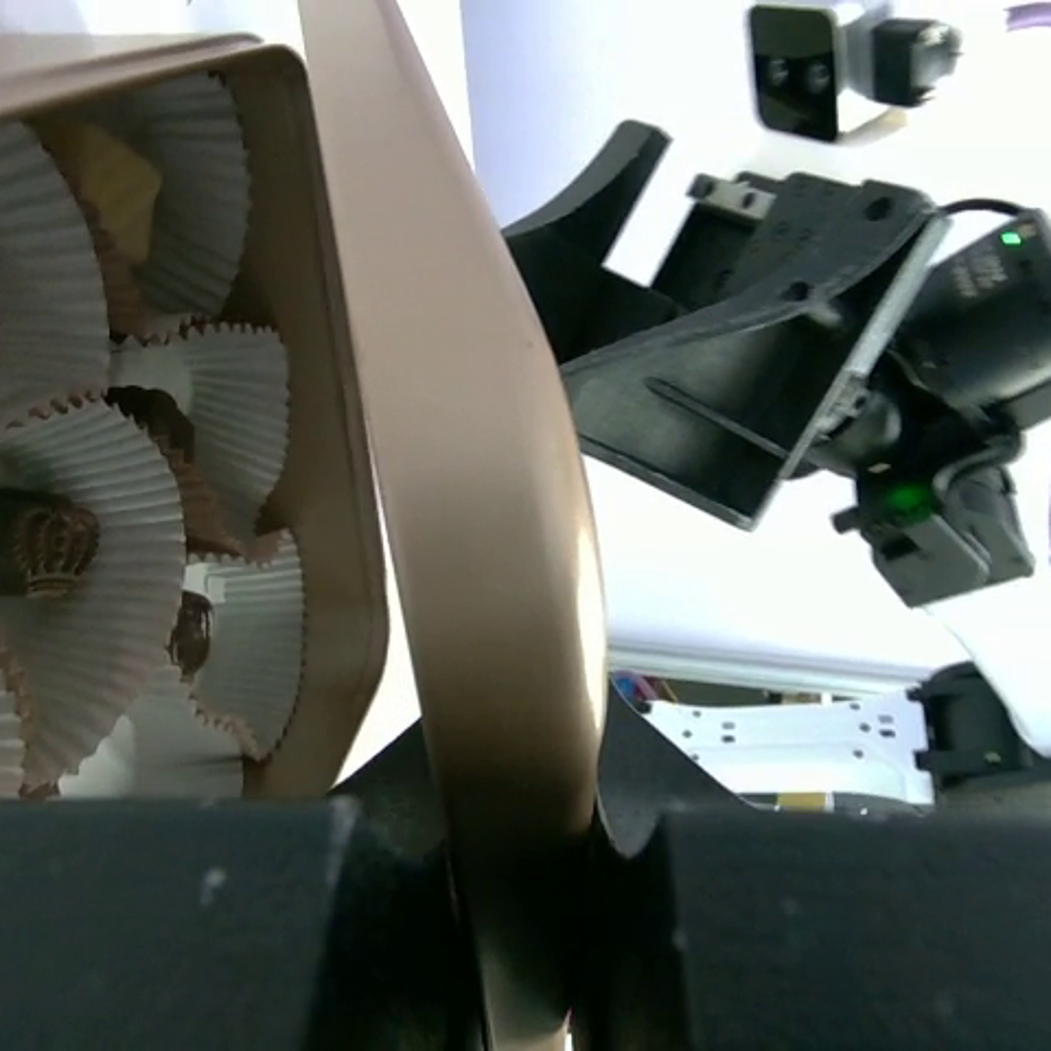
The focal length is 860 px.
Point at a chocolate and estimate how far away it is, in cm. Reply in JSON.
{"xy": [16, 541], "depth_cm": 17.2}
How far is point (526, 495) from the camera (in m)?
0.060
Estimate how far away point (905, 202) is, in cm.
22.4
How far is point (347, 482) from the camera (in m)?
0.265
